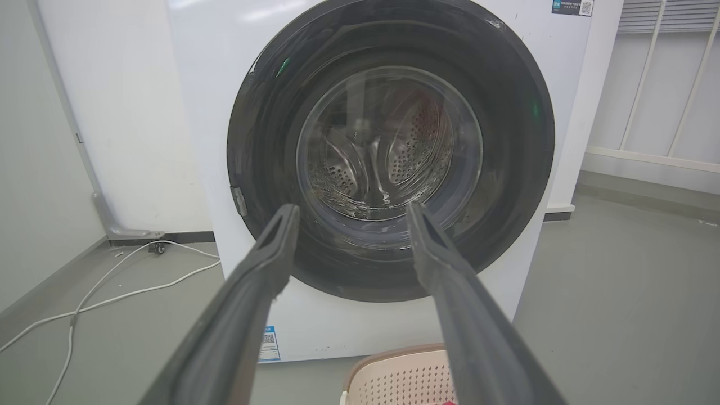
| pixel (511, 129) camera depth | 41 cm |
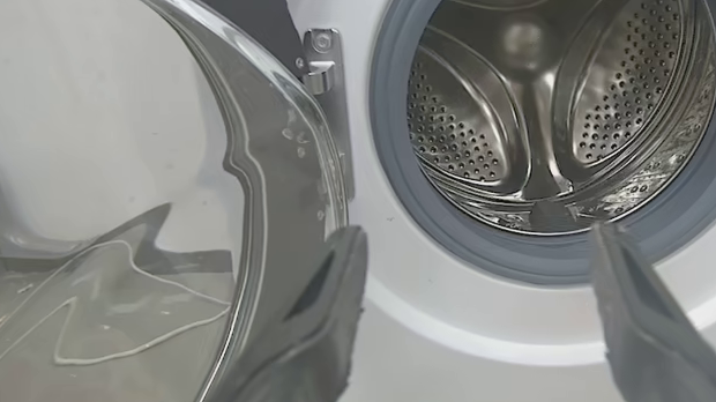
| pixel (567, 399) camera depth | 55 cm |
